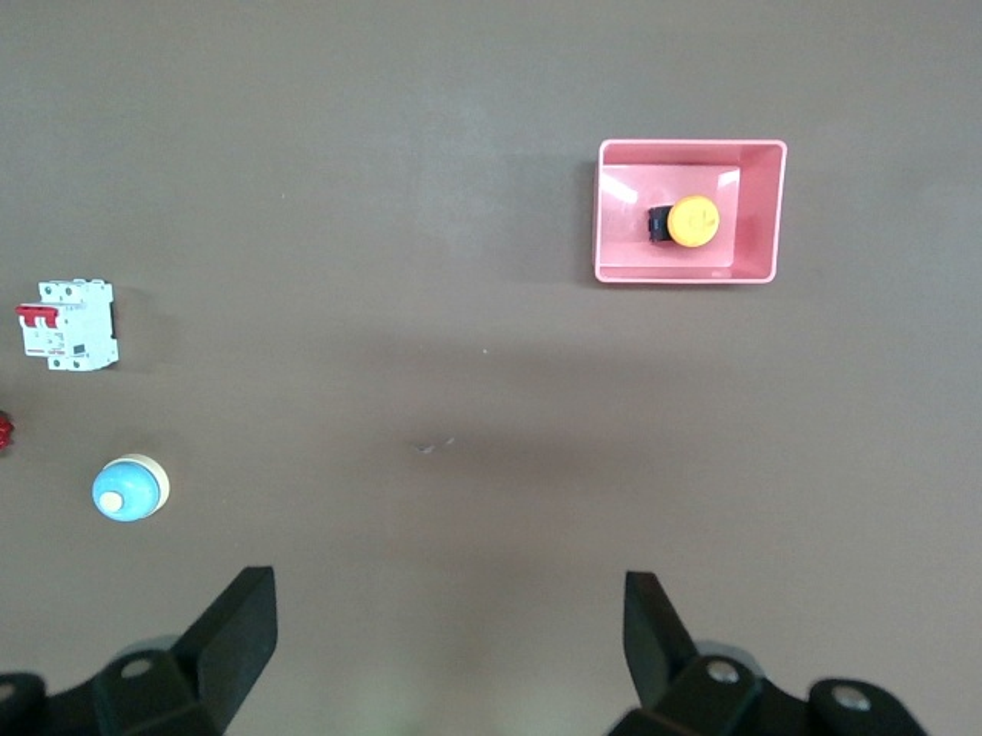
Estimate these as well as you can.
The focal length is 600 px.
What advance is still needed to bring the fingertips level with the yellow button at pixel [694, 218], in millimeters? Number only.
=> 310
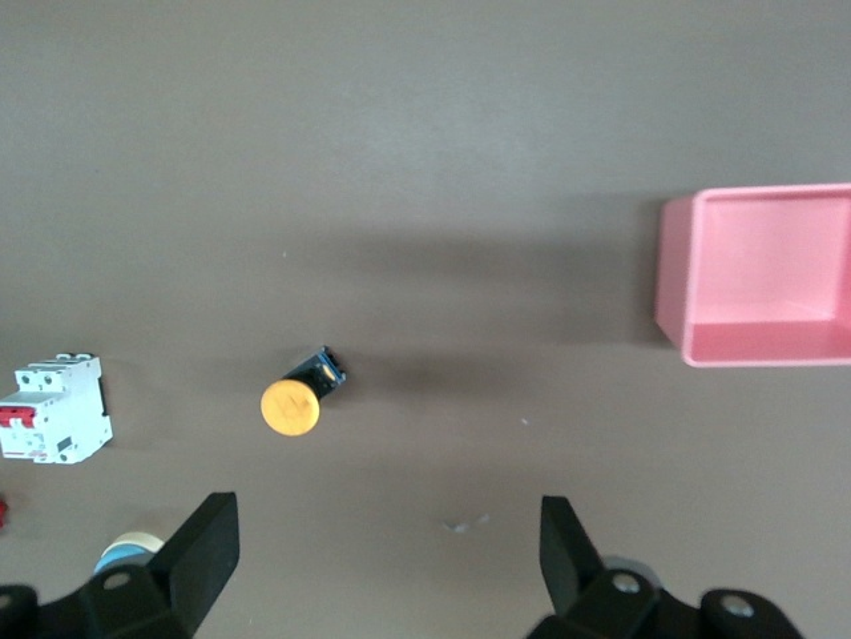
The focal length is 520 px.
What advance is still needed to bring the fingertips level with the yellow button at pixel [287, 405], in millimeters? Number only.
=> 174
